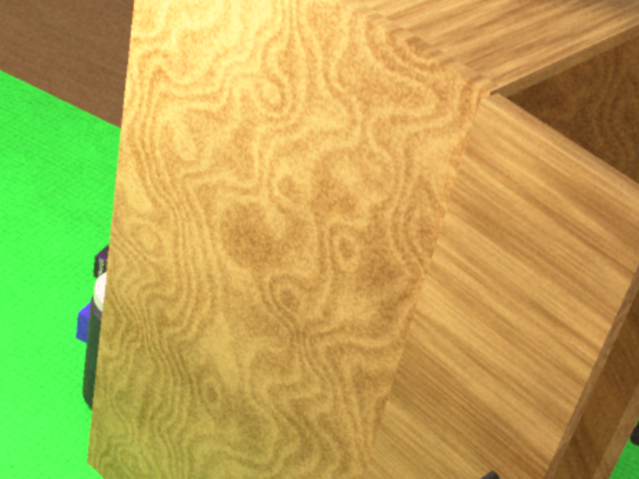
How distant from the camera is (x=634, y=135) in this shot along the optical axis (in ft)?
2.906

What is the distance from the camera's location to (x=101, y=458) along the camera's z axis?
109.3 centimetres

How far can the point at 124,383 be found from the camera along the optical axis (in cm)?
102.0

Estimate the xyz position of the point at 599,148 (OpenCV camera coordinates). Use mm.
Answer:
(207, -67, 909)

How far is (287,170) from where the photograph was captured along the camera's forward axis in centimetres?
79.1

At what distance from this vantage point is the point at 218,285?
884 millimetres

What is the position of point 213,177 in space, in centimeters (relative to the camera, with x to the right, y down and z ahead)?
(-7.3, -4.2, 84.5)

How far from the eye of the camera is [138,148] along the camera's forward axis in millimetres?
892

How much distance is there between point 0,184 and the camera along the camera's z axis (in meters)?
1.411

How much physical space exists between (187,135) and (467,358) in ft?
0.850

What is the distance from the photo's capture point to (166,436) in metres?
1.006

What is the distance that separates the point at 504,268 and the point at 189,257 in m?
0.293

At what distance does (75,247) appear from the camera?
1347 mm

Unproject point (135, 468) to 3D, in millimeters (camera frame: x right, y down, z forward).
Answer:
(-157, 196, 1057)
